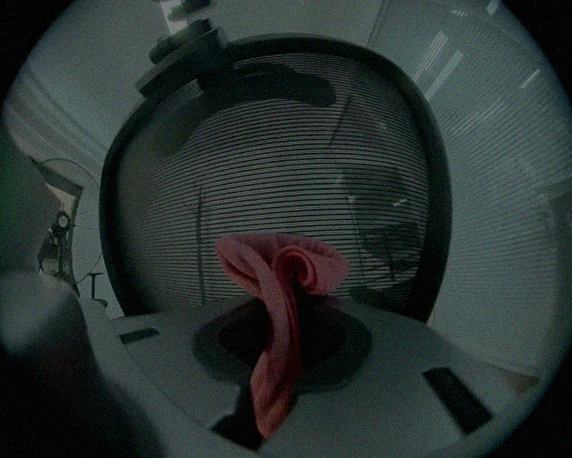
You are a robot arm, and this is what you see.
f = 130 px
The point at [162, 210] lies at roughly 1.58 meters from the camera.
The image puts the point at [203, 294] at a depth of 1.40 meters.
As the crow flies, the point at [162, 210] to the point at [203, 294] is 1.38 meters.
